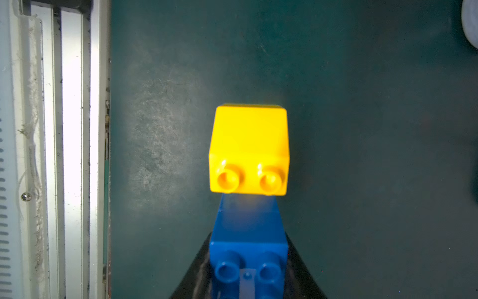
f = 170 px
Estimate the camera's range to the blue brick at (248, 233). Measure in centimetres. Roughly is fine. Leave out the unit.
7

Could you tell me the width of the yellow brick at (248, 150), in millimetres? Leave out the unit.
38

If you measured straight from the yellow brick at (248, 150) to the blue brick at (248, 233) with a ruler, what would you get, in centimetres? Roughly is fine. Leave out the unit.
3

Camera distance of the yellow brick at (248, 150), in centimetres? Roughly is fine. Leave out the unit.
8

